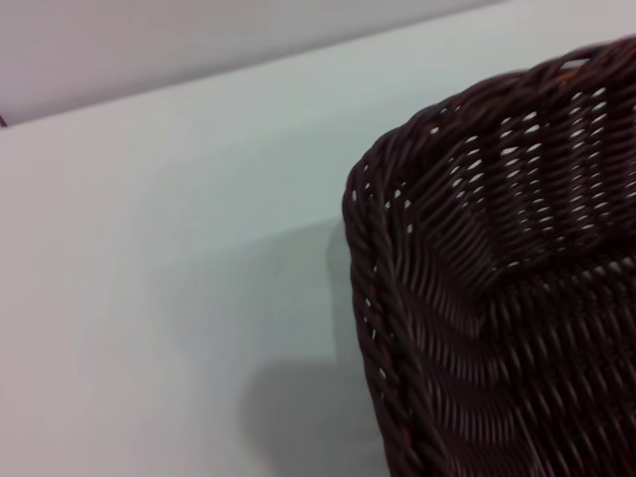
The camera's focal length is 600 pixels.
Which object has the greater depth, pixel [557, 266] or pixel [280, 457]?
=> Pixel [557, 266]
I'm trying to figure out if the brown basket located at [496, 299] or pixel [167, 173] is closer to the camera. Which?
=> The brown basket located at [496, 299]
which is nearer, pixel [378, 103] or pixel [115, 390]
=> Pixel [115, 390]
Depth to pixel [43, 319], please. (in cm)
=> 30.5 centimeters
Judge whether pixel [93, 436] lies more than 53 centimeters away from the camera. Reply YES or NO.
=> NO
